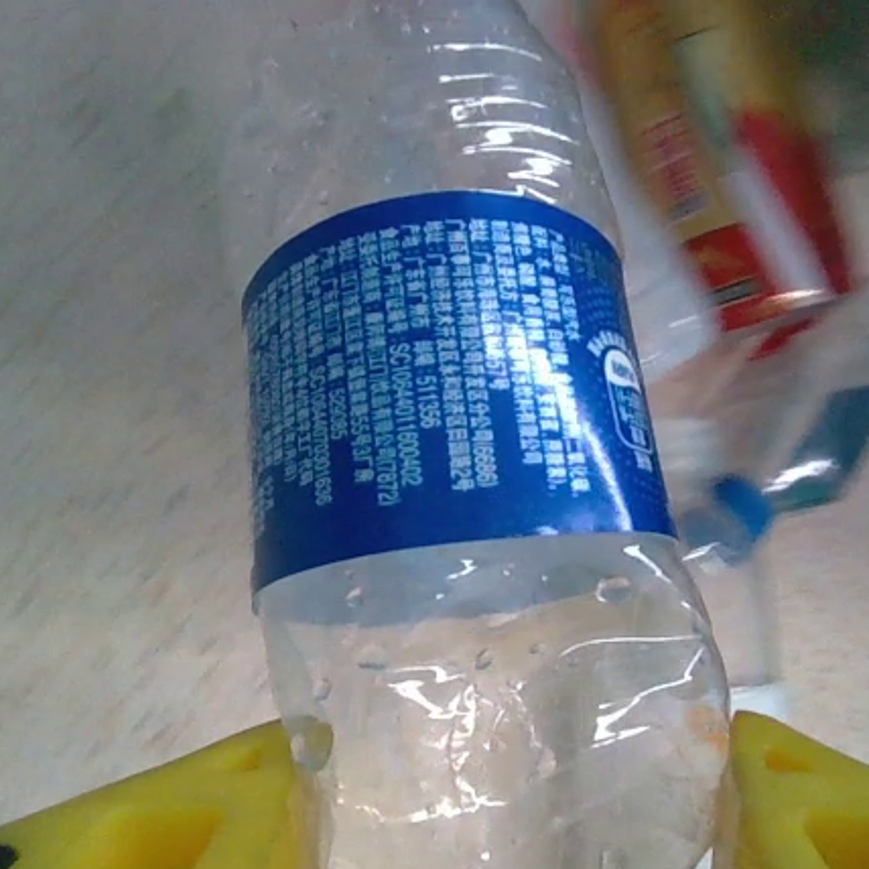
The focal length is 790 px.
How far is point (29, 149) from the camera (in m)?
0.185
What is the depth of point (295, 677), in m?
0.080
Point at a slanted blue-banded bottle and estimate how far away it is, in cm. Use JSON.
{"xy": [498, 683], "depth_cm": 7.5}
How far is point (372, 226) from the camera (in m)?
0.089
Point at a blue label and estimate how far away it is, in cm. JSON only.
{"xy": [445, 378], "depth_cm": 8.3}
